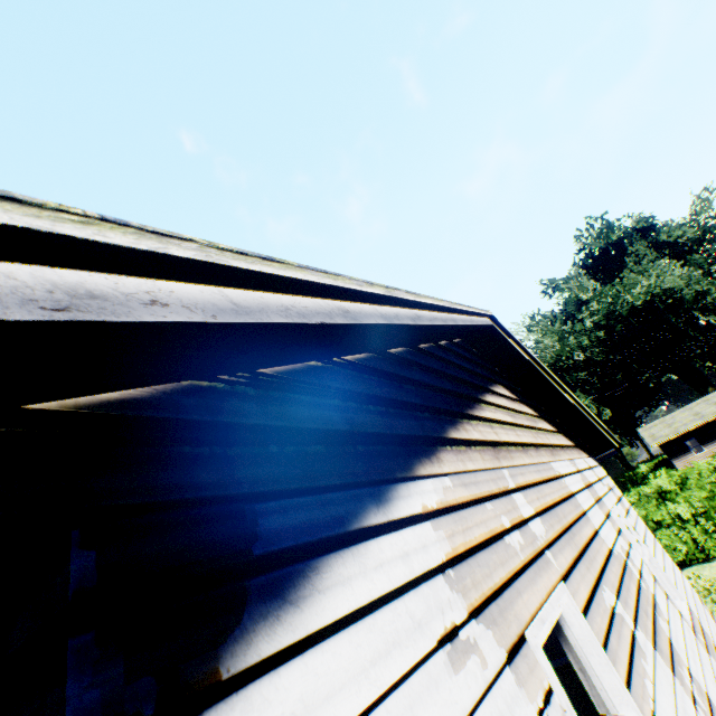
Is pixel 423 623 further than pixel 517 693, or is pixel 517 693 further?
pixel 517 693

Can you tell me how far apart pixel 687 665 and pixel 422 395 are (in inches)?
166

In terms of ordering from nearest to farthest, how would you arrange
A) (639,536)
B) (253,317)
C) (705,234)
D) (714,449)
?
(253,317) → (639,536) → (714,449) → (705,234)

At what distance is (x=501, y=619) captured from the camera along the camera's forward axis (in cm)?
193

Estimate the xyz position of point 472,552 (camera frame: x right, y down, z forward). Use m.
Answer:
(0.68, 1.16, 2.14)

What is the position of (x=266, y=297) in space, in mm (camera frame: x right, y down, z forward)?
(-302, -202, 1187)

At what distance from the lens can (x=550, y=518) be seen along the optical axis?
3543 mm

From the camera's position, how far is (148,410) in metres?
1.22

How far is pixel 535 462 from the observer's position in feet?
14.5

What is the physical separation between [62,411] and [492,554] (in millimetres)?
2397

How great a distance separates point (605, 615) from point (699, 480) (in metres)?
33.1

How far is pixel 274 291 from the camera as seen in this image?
122 cm

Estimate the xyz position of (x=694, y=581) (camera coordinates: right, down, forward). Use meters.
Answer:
(11.44, 7.60, 12.19)

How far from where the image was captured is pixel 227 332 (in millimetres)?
1010

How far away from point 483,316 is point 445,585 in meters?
3.95

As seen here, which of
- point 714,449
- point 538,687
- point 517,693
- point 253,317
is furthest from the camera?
point 714,449

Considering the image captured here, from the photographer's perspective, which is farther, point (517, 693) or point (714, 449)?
point (714, 449)

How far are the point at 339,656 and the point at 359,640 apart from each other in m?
0.11

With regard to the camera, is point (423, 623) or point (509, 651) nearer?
point (423, 623)

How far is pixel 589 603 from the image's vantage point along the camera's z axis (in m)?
2.92

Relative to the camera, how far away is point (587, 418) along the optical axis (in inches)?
308

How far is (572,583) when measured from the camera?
293cm

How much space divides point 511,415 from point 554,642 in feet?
22.8
